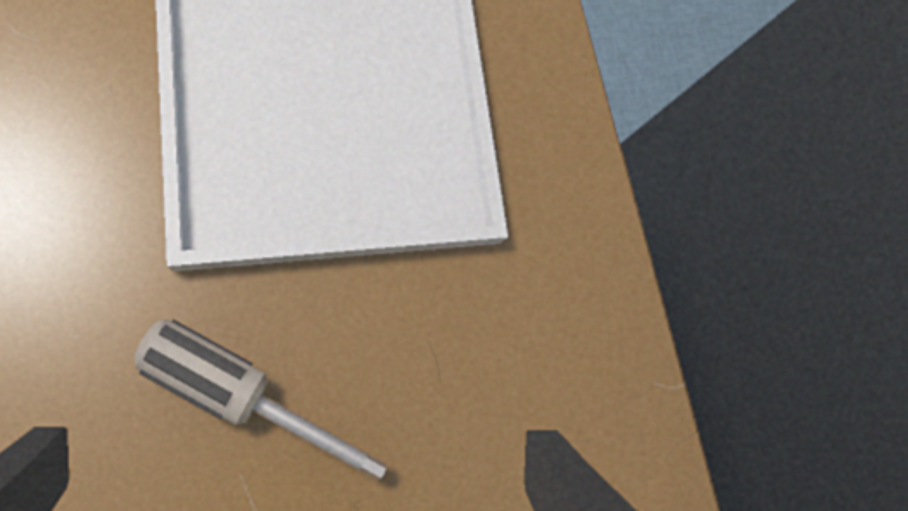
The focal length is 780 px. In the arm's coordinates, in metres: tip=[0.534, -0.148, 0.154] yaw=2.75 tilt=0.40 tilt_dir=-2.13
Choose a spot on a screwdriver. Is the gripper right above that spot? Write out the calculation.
Screwdriver: pixel (230, 389)
Where the gripper would land: (293, 433)
Error right in the image ≈ -0.027 m
Error up in the image ≈ 0.018 m
Image right, in the arm's axes = (cos(yaw), sin(yaw)) = (cos(2.75), sin(2.75)) = (-0.924, 0.382)
Image up, in the arm's axes = (-sin(yaw), cos(yaw)) = (-0.382, -0.924)
Move = error right * image right + error up * image up = -0.027 * (-0.924, 0.382) + 0.018 * (-0.382, -0.924) = (0.018, -0.027) m
Goal = tip + move = (0.534, -0.148) + (0.018, -0.027) = (0.552, -0.175) m
Length of the move = sqrt(0.018^2 + (-0.027)^2) = 0.032 m
Lined up (within 0.02 m)? 0.032 >= 0.02, so no
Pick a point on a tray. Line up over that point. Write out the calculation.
Tray: pixel (320, 80)
Where the gripper would land: (293, 433)
Error right in the image ≈ 0.008 m
Error up in the image ≈ 0.170 m
Image right, in the arm's axes = (cos(yaw), sin(yaw)) = (cos(2.75), sin(2.75)) = (-0.924, 0.382)
Image up, in the arm's axes = (-sin(yaw), cos(yaw)) = (-0.382, -0.924)
Move = error right * image right + error up * image up = 0.008 * (-0.924, 0.382) + 0.170 * (-0.382, -0.924) = (-0.072, -0.154) m
Goal = tip + move = (0.534, -0.148) + (-0.072, -0.154) = (0.462, -0.302) m
Length of the move = sqrt((-0.072)^2 + (-0.154)^2) = 0.170 m
Lined up before moving (within 0.02 m)? 0.170 >= 0.02, so no
